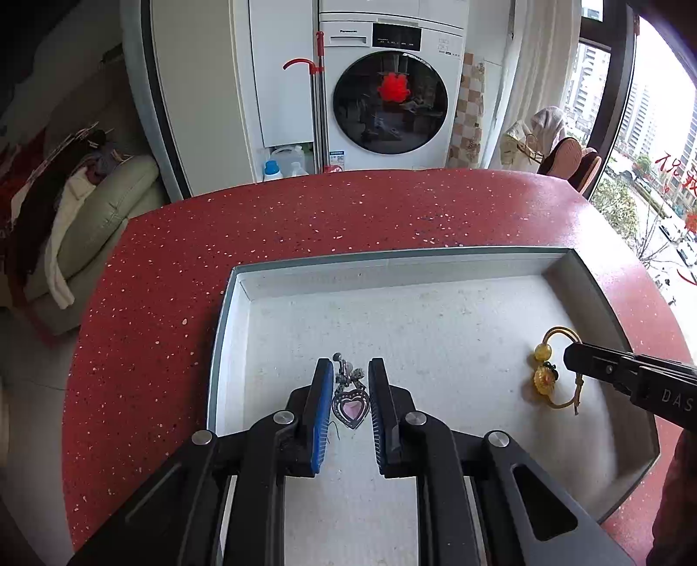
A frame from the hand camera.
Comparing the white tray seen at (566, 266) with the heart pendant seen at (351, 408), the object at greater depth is the white tray.
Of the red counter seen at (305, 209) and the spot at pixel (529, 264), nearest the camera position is the spot at pixel (529, 264).
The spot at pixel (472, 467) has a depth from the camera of 0.063 m.
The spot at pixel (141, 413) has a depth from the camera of 0.135 m.
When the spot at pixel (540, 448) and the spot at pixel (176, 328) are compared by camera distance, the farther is the spot at pixel (176, 328).
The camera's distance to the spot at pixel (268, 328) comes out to 0.176 m.
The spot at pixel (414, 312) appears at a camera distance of 0.183 m.
